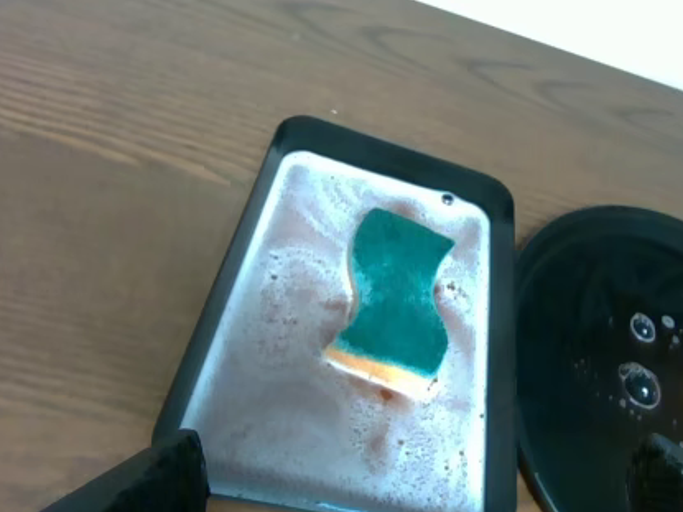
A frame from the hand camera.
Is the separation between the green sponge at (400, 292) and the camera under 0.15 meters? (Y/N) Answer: N
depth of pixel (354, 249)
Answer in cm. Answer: About 36.4 centimeters.
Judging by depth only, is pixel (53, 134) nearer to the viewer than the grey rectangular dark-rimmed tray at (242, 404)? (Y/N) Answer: N
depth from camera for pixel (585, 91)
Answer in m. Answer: It's about 0.607 meters away.
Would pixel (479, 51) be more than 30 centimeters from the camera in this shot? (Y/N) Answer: Y
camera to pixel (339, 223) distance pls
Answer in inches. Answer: About 15.6 inches.
